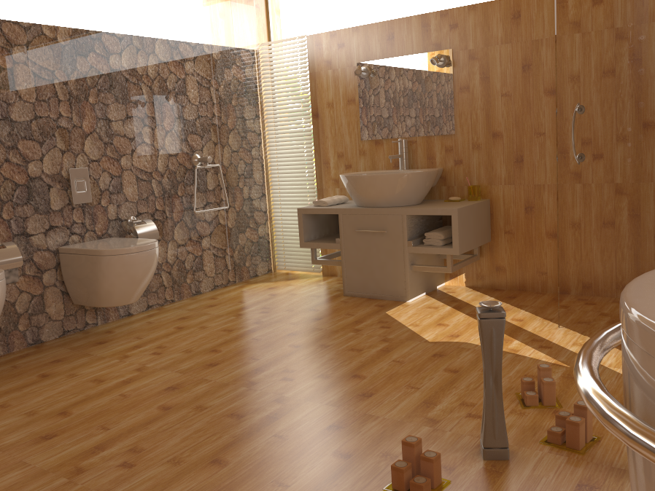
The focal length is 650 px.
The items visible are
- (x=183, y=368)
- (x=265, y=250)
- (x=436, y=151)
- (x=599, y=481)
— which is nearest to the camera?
(x=599, y=481)

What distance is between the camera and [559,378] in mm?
2562

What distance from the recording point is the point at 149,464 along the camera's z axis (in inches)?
81.5

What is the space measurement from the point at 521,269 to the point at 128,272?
2.32m

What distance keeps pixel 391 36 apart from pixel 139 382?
272cm

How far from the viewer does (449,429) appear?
2180 millimetres

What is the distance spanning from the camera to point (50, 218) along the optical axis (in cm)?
353

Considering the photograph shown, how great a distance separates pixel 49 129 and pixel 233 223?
5.02 feet

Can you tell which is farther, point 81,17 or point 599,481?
point 81,17

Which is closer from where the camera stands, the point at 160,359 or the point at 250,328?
the point at 160,359

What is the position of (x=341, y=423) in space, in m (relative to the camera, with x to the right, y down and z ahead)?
(0.05, 0.63, 2.28)

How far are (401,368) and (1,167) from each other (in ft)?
7.37

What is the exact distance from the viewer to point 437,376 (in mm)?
2671

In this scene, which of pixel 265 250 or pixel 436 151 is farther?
pixel 265 250

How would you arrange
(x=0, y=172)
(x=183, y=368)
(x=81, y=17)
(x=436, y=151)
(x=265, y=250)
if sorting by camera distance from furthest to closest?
(x=265, y=250) → (x=436, y=151) → (x=81, y=17) → (x=0, y=172) → (x=183, y=368)

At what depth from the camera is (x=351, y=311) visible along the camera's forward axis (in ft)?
12.4

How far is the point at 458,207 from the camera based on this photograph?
12.1 ft

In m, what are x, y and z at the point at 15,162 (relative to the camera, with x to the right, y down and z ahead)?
(-1.62, -0.43, 3.35)

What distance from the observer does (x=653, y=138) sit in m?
3.13

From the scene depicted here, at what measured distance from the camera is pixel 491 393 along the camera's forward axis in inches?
76.3

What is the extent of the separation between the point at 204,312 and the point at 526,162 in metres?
2.16

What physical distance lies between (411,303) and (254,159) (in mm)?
1757

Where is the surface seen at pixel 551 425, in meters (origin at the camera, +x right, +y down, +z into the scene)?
(0.75, 0.60, 2.16)
